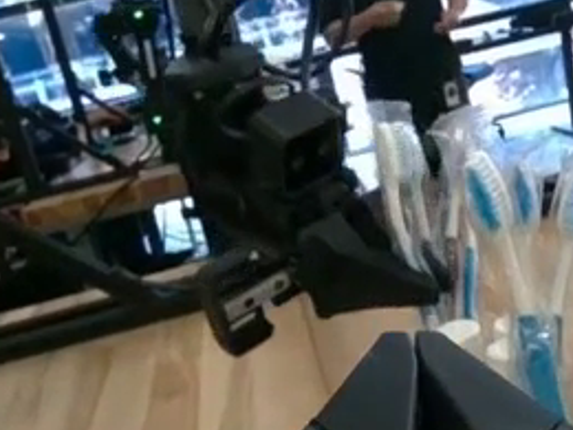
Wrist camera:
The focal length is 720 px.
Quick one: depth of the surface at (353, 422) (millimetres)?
74 millimetres.

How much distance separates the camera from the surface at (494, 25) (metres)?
4.506 metres.

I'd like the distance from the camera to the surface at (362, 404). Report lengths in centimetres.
7.8 centimetres.

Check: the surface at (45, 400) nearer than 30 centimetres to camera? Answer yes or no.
No.

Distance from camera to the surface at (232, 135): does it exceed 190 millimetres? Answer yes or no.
Yes.

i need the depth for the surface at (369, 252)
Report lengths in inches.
15.3 inches.

